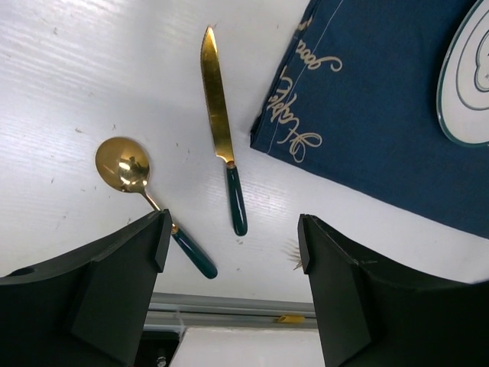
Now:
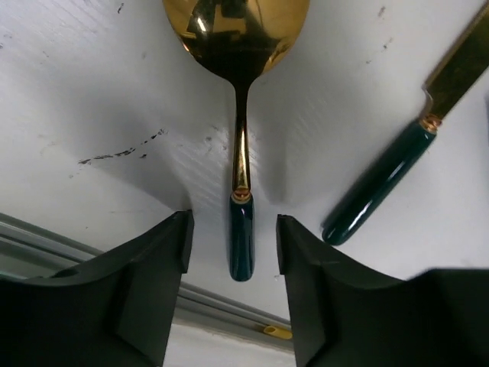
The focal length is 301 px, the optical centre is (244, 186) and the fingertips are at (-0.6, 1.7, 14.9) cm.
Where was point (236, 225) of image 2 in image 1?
[183, 245]
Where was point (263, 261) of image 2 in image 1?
[224, 259]
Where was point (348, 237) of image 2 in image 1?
[246, 224]
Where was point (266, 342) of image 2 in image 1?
[282, 328]
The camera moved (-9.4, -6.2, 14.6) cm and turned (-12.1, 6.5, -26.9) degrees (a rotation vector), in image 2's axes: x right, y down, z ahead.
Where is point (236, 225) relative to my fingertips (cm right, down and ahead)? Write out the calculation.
Match in image 1: (183, 245)
Lens distortion: small
Corrected for the turn = (183, 245) rotated by (12.1, -6.5, 26.9) degrees = (142, 141)
Parallax in x = 142 - 236 = -94 px
Pixels from centre = 142 - 244 = -102 px
Depth = (focal length * move right - pixels from centre * move ahead) / parallax = (301 * (-9.4) - (-102) * 14.6) / (-94) = (-2829.4 - (-1489.2)) / (-94) = -1340.2 / (-94) = 14.3 cm
Right of the camera = (x - centre x) * depth / focal length = (236 - 244) * 14.3 / 301 = -0.4 cm
Down from the camera = (y - centre y) * depth / focal length = (225 - 186) * 14.3 / 301 = 1.9 cm
Offset = (right, down, depth) - fingertips = (-0.4, 1.9, 14.3) - (-0.6, 1.7, 14.9) = (0.2, 0.2, -0.6) cm
Would closing now pinch that exact spot? yes
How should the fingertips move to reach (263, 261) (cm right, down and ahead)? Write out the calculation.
Match in image 1: (224, 259)
Lens distortion: small
Corrected for the turn = (224, 259) rotated by (12.1, -6.5, 26.9) degrees = (175, 172)
Parallax in y = 172 - 261 = -89 px
Pixels from centre = 172 - 186 = -14 px
Depth = (focal length * move down - pixels from centre * move ahead) / parallax = (301 * (-6.2) - (-14) * 14.6) / (-89) = (-1866.2 - (-204.4)) / (-89) = -1661.8 / (-89) = 18.7 cm
Right of the camera = (x - centre x) * depth / focal length = (263 - 244) * 18.7 / 301 = 1.2 cm
Down from the camera = (y - centre y) * depth / focal length = (261 - 186) * 18.7 / 301 = 4.7 cm
Offset = (right, down, depth) - fingertips = (1.2, 4.7, 18.7) - (-0.6, 1.7, 14.9) = (1.8, 3.0, 3.8) cm
Would closing now pinch that exact spot? no
